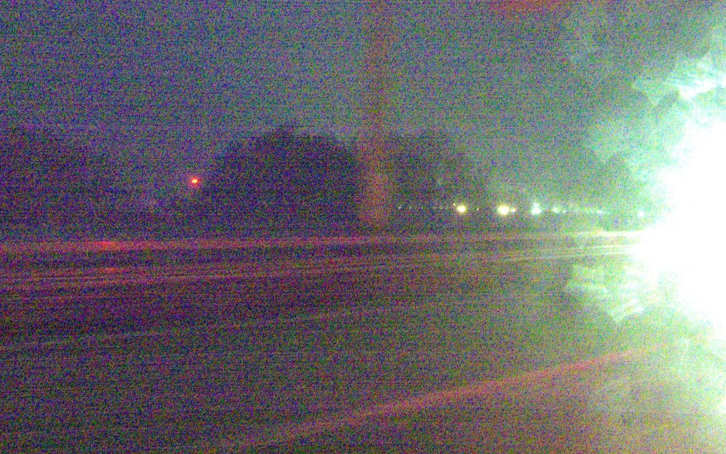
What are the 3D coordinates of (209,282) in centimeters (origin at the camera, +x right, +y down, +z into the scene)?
(-281, 98, 1082)

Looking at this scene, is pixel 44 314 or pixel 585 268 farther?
pixel 585 268

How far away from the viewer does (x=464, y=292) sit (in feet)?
42.8

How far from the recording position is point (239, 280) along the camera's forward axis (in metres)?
11.0

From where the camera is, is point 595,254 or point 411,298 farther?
point 595,254

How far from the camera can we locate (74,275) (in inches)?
363

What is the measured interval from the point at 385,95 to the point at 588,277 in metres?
6.75

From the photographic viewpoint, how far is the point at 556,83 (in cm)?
220

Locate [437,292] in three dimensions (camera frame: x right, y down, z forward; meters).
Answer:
(1.62, 1.36, 12.35)

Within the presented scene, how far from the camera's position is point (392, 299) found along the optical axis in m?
12.0

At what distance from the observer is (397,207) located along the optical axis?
13580 mm

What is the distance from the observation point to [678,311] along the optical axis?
351 inches

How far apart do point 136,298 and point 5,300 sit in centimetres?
182

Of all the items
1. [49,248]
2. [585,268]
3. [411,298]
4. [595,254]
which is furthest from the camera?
[595,254]

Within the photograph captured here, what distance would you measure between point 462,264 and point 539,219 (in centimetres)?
340

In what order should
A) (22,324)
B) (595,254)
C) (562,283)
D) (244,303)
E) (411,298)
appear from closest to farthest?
(22,324), (244,303), (411,298), (562,283), (595,254)

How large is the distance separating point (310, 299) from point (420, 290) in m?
2.66

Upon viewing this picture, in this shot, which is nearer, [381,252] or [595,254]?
[381,252]

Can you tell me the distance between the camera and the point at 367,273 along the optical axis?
12.4 m

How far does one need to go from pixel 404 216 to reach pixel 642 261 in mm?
9654

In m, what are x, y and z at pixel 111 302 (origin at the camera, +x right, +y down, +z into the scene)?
(-4.06, 1.17, 9.61)

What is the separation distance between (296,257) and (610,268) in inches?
395

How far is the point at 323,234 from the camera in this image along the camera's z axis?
12.0m
